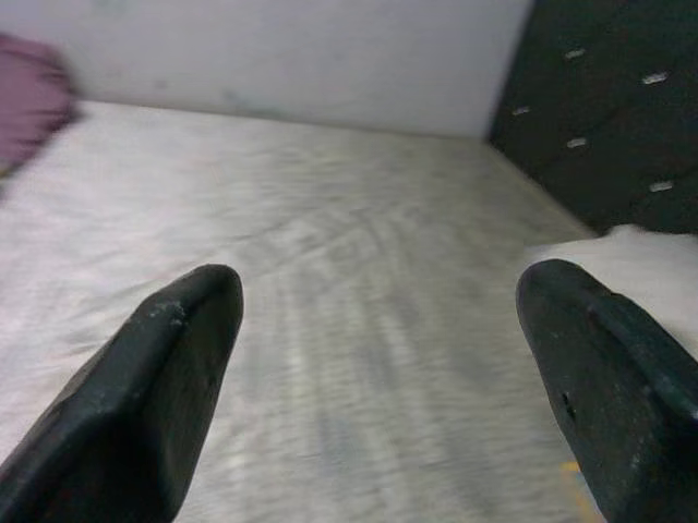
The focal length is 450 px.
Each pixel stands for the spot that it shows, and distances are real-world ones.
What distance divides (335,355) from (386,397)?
0.091 metres

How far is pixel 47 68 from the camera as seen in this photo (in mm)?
1110

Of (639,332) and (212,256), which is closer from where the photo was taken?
(639,332)

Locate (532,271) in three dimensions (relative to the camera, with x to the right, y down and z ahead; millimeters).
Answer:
(40, 2, 99)

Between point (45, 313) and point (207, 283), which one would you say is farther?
point (45, 313)

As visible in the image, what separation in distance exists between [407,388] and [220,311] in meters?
0.525

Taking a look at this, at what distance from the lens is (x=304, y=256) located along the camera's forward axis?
0.786m

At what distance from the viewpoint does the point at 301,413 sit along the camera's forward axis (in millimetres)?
524

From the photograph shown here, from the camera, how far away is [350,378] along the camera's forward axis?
578mm

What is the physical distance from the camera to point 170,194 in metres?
0.885

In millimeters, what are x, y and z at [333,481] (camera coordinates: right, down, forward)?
(-21, 230, 463)

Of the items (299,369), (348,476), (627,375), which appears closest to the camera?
(627,375)

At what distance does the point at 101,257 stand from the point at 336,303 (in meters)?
0.378

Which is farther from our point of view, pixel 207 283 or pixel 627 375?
pixel 207 283

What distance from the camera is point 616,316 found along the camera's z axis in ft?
0.235

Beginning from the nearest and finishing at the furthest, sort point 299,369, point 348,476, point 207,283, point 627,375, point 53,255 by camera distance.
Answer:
point 627,375
point 207,283
point 348,476
point 299,369
point 53,255

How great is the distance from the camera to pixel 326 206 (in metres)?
0.947

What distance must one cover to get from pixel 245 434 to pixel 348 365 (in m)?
0.163

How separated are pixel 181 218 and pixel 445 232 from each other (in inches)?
20.70

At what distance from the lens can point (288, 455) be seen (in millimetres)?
478

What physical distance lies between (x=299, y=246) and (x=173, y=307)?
2.426 ft

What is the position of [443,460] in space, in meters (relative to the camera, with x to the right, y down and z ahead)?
(0.102, 0.226, 0.503)

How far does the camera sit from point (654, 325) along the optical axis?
0.070 meters
